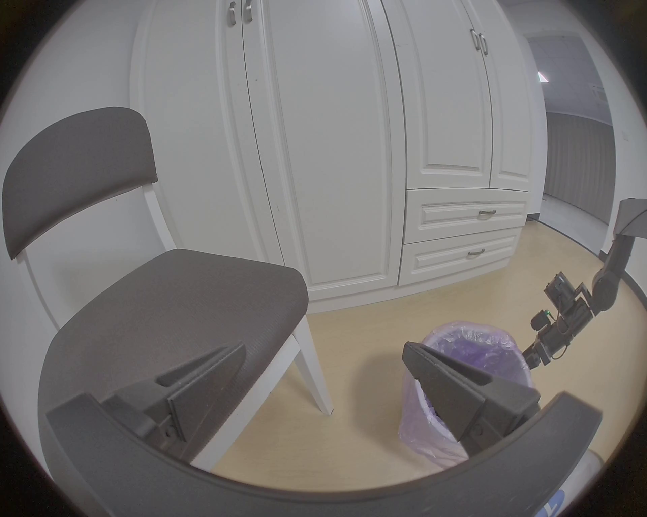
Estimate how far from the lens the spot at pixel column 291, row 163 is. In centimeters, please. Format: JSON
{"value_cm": 41.3}
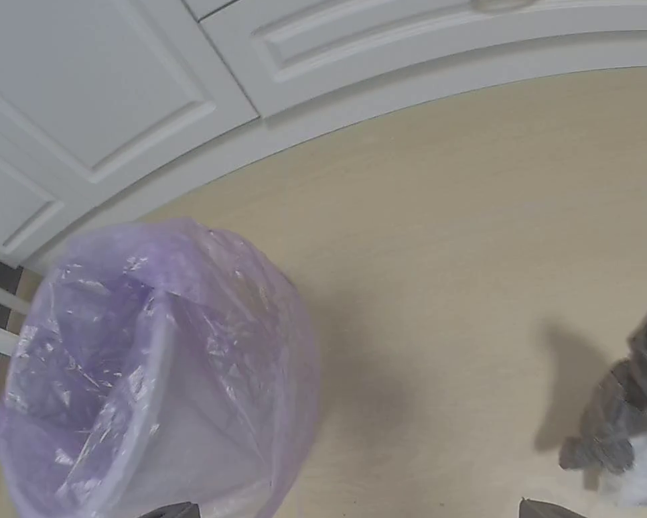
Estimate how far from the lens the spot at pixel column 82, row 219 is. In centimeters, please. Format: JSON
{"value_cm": 70.7}
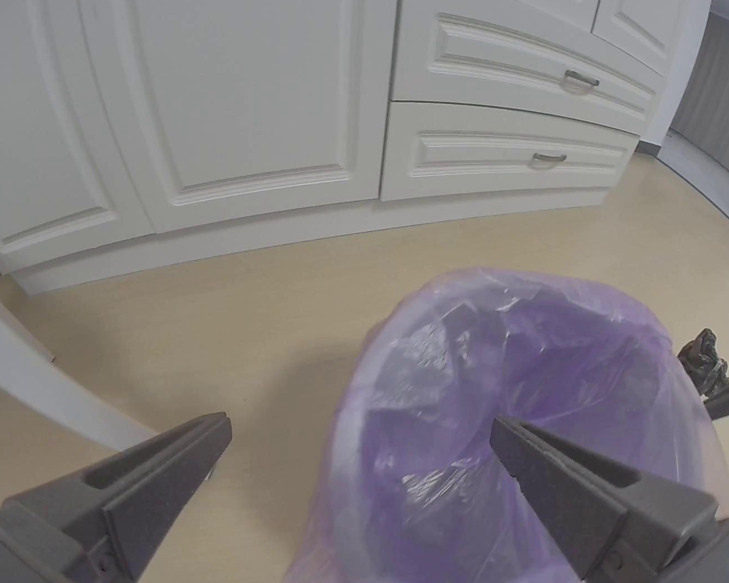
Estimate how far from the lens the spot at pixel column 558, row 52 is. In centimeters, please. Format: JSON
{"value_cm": 34.8}
